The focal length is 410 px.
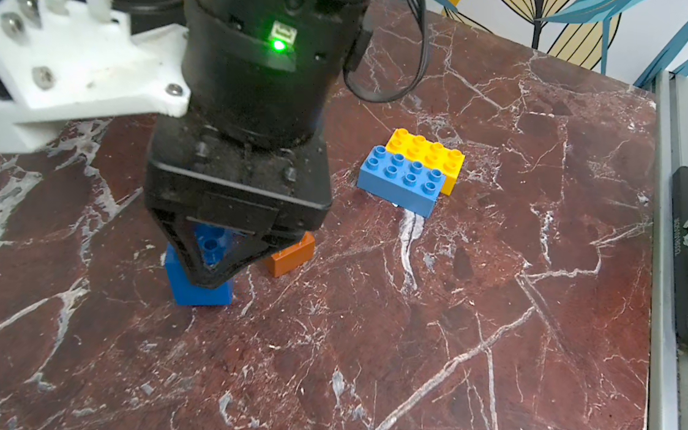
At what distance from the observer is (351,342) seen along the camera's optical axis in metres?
0.253

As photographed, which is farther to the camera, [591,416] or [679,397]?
[679,397]

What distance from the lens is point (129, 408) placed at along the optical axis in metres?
0.211

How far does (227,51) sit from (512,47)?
1.685 feet

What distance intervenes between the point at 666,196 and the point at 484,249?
0.679ft

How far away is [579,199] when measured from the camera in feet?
1.225

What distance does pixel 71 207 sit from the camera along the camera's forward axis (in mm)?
289

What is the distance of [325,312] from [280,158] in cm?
13.2

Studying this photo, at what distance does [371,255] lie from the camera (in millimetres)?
301

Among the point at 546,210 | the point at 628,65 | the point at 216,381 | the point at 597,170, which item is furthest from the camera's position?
the point at 628,65

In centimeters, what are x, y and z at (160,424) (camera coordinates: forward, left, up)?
(20.9, 9.6, -10.3)

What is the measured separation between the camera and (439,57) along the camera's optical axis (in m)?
0.509

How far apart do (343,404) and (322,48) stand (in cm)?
17.8

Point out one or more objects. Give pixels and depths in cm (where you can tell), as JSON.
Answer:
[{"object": "long blue brick", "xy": [400, 179], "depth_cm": 32.9}, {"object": "orange brick", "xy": [291, 256]}]

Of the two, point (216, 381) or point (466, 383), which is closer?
point (216, 381)

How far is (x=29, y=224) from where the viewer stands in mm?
274

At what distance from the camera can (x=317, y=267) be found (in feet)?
0.939

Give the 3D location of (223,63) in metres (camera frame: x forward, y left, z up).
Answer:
(0.138, 0.040, 0.047)
